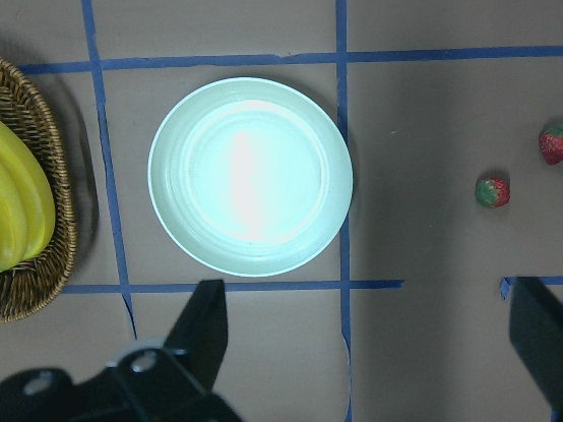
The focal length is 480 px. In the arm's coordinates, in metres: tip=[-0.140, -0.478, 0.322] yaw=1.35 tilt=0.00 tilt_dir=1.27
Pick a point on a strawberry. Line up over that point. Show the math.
Strawberry: at (556, 137)
Going straight down, the gripper lands at: (350, 148)
Error right in the image: about 0.191 m
Error up in the image: about 0.012 m
Image right, in the arm's axes = (cos(yaw), sin(yaw)) = (cos(1.35), sin(1.35)) = (0.219, 0.976)
Image up, in the arm's axes = (-sin(yaw), cos(yaw)) = (-0.976, 0.219)
Move = error right * image right + error up * image up = 0.191 * (0.219, 0.976) + 0.012 * (-0.976, 0.219) = (0.030, 0.189) m
Goal = tip + move = (-0.140, -0.478) + (0.030, 0.189) = (-0.110, -0.289) m
Distance to move = sqrt(0.030^2 + 0.189^2) = 0.191 m
Lined up before the move (within 0.02 m)? 0.191 >= 0.02, so no
